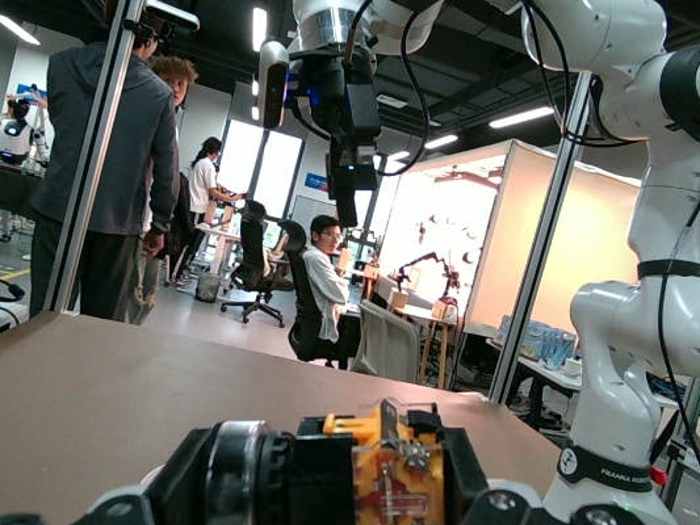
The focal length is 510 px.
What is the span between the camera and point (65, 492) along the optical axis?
0.589 meters

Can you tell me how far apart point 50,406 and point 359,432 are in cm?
80.3

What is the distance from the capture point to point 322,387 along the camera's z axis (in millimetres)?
1213

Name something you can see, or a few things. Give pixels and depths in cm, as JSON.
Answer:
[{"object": "orange switch", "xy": [393, 494], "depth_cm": 13.4}]

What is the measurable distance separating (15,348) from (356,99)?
85.2cm

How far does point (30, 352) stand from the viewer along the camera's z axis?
97.0 centimetres

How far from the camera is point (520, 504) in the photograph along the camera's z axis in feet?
0.361

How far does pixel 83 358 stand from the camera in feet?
3.305

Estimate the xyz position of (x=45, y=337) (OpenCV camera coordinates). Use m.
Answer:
(-0.635, 0.157, 1.070)

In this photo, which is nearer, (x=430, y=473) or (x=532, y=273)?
(x=430, y=473)

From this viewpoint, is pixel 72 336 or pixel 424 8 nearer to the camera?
pixel 424 8

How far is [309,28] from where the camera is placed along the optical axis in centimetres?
56.1

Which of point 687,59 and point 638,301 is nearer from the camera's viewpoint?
point 687,59

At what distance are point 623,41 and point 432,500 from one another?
0.653 metres

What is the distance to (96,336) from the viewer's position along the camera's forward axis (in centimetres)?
116.3

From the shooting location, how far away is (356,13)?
52.1 centimetres

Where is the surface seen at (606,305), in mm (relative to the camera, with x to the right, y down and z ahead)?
(360, 60, 705)

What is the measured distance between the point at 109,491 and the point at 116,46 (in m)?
0.992
